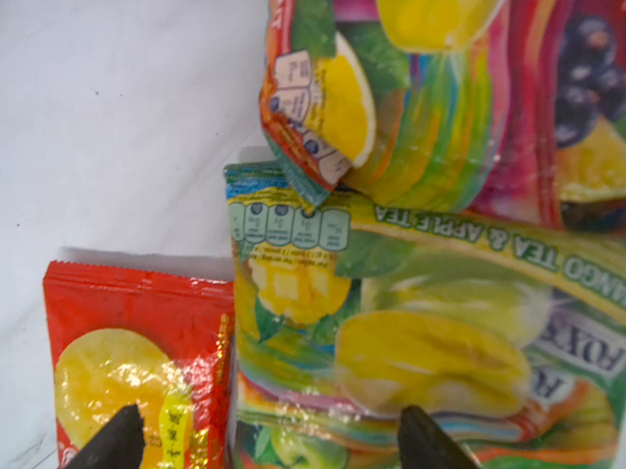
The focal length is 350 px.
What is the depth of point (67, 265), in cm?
14.4
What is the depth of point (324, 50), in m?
0.08
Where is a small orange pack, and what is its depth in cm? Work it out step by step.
Location: (141, 327)
Edges: (55, 395), (228, 399)
Apparent span = sqrt((228 - 55)^2 + (399 - 395)^2) = 173 px
Actual span: about 7.1 cm
Depth = focal length * actual span / apparent span = 350 * 7.1 / 173 = 14.4 cm
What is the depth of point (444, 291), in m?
0.09
